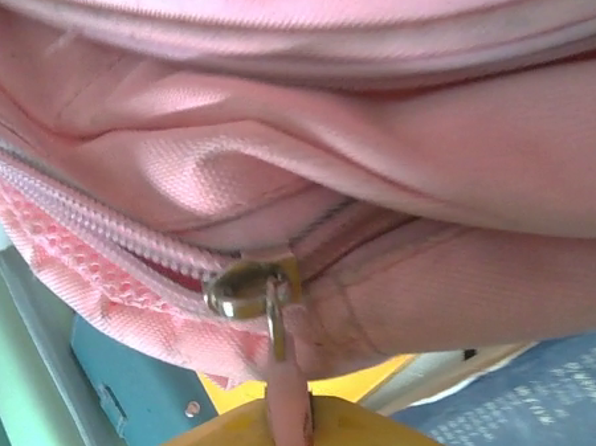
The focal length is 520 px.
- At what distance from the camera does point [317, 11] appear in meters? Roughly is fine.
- Approximately 0.08 m
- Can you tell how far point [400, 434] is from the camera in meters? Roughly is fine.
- Approximately 0.07 m
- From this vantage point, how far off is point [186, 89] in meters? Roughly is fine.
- Approximately 0.09 m
